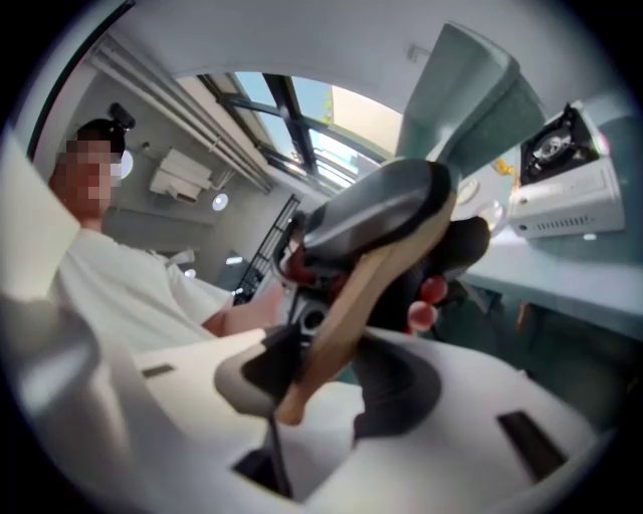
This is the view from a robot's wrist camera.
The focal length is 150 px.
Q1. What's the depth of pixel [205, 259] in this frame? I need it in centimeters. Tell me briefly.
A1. Pixel [205, 259] has a depth from the camera of 556.8 centimeters.

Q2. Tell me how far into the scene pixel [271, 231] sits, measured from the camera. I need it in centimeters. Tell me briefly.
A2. From the lens, pixel [271, 231] is about 536.0 centimeters away.

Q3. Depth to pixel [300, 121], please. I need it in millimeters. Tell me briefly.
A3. In camera coordinates, pixel [300, 121] has a depth of 1569 millimeters.

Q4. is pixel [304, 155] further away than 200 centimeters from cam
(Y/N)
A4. Y.

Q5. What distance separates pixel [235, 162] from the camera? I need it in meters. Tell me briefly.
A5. Along the camera's viewing axis, pixel [235, 162] is 3.517 meters out.

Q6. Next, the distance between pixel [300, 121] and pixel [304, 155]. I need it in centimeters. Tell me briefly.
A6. Pixel [300, 121] and pixel [304, 155] sit about 87.1 centimeters from each other.

